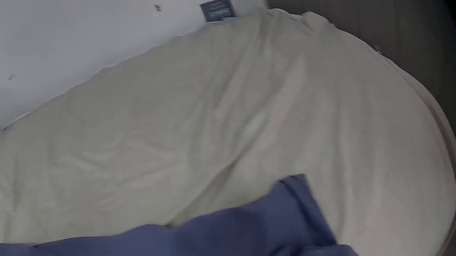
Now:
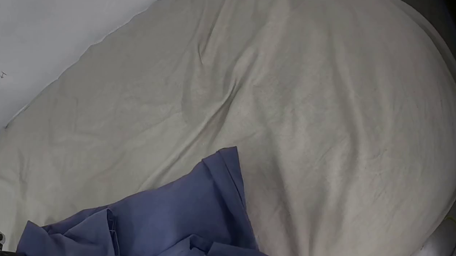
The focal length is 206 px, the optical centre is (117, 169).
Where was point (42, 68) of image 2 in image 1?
[51, 79]
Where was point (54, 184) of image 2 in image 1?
[49, 205]
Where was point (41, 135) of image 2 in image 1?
[40, 149]
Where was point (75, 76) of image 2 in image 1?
[85, 96]
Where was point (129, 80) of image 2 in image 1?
[139, 116]
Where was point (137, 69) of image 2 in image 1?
[149, 107]
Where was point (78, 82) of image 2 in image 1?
[87, 103]
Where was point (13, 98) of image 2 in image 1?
[18, 102]
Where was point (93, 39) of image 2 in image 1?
[108, 61]
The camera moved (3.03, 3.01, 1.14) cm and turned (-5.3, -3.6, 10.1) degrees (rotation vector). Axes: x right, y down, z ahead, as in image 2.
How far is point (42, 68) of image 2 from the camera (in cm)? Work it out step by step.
Same point in image 1: (51, 79)
Lens distortion: too large to triangulate
Depth by eye ≈ 113.6 cm
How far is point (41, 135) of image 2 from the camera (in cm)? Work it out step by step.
Same point in image 1: (40, 149)
Lens distortion: small
With the camera's turn undone = (40, 149) rotated by (5.3, 3.6, -10.1) degrees = (50, 143)
Parallax in x = 50 − 41 = 9 px, too small to triangulate
Depth by eye ≈ 68.8 cm
